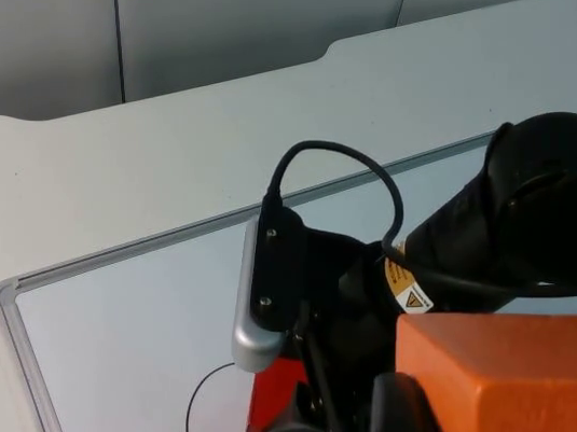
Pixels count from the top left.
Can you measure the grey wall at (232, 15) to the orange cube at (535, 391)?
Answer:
I'd say 757 mm.
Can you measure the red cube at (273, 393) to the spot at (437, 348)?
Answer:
I'd say 327 mm.
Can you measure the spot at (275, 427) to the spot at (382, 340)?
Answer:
I'd say 99 mm.
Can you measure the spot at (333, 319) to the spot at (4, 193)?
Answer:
I'd say 382 mm.
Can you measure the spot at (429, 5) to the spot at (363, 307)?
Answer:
I'd say 710 mm.
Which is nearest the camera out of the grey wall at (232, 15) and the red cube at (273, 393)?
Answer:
The red cube is nearer the lens.
